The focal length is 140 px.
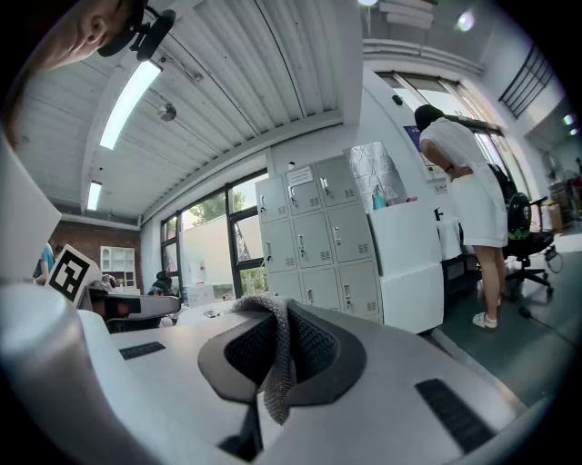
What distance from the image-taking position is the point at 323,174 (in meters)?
1.12

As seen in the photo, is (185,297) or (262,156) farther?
(185,297)

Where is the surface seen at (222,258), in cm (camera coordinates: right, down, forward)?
(-117.1, 40.6, 221.3)

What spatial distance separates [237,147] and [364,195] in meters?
2.02

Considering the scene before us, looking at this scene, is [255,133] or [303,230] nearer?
[303,230]

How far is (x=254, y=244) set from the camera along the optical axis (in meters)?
2.12

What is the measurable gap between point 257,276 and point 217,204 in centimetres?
158.5

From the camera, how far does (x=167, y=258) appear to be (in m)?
2.77

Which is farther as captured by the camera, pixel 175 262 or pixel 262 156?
pixel 175 262

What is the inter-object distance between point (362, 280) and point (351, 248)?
0.832 feet

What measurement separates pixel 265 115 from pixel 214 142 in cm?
86.5

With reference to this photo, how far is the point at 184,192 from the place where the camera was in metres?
2.37

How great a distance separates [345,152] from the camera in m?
1.13

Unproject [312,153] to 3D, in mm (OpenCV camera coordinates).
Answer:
(295, -1101, 1677)

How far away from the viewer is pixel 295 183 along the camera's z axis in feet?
3.91

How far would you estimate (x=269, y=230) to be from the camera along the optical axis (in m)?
1.20

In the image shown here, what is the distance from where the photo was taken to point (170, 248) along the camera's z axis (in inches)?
108.97

